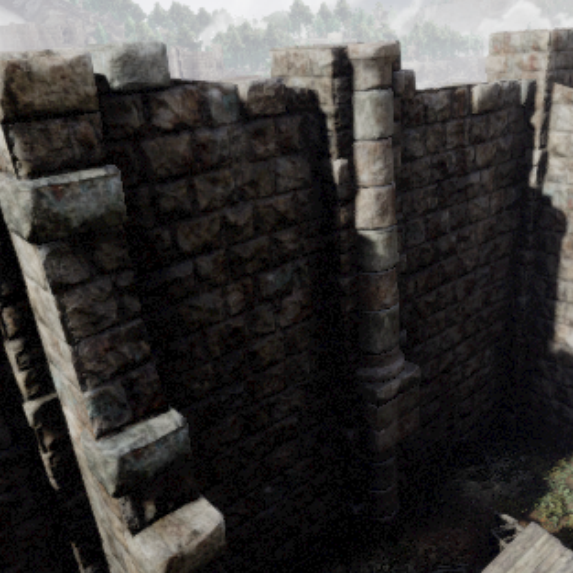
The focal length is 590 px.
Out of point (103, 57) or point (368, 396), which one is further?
point (368, 396)

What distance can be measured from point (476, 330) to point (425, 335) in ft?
5.35

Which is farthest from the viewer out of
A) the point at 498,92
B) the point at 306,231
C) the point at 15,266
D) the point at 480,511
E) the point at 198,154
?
the point at 480,511

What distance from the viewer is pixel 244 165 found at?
300 inches

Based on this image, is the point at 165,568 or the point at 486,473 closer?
the point at 165,568

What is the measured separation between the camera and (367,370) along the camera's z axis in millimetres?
9158

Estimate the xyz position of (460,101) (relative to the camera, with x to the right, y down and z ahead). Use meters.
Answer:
(2.90, -3.04, 9.62)

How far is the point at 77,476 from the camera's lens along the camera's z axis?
6.93 m

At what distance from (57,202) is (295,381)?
467cm

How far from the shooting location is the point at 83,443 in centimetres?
607

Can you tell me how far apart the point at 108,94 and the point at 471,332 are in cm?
787

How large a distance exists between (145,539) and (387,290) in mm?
4760

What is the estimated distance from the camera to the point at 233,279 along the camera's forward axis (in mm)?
7903

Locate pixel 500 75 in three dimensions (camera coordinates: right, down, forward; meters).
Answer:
(4.13, -4.02, 11.08)

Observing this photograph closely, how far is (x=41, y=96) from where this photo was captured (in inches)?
203

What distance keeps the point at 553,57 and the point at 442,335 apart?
545 cm

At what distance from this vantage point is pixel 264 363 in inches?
335

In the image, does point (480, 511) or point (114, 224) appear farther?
point (480, 511)

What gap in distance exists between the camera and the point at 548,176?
433 inches

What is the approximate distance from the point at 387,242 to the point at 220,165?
2600 mm

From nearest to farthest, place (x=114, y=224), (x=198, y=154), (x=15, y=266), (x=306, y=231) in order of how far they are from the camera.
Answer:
(x=114, y=224) → (x=15, y=266) → (x=198, y=154) → (x=306, y=231)

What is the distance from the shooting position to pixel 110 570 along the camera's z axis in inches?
290

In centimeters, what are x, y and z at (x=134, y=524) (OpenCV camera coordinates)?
(-146, 236, 592)
